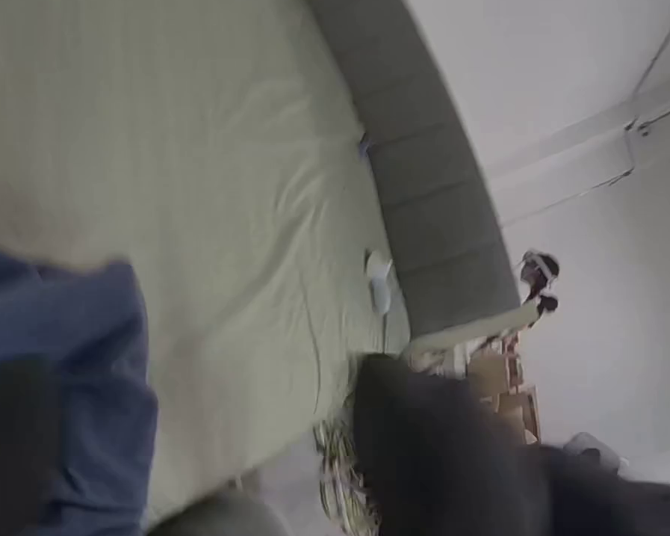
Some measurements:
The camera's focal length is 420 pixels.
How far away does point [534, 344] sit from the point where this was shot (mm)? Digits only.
5153
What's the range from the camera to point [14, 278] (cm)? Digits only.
17.3
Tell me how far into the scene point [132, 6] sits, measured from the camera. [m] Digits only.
0.331
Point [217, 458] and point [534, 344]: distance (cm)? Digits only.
555.9
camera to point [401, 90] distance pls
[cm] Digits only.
106.4
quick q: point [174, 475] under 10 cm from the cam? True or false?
false
